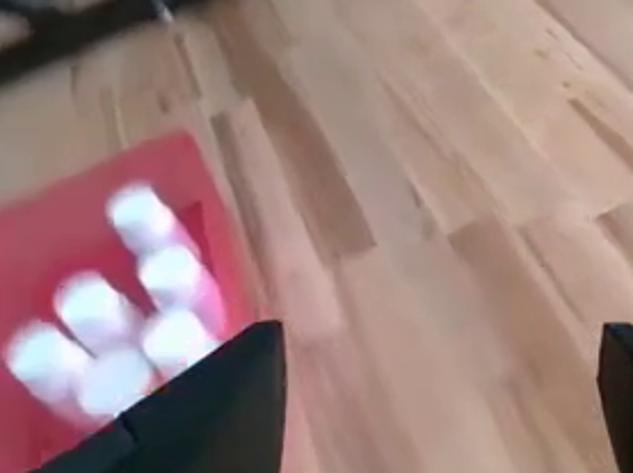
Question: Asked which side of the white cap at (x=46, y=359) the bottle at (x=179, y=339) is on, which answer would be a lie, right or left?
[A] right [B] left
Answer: B

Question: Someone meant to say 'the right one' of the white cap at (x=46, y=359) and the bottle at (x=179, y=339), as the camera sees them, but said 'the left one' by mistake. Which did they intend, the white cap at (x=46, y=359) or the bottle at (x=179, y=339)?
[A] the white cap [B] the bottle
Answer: B

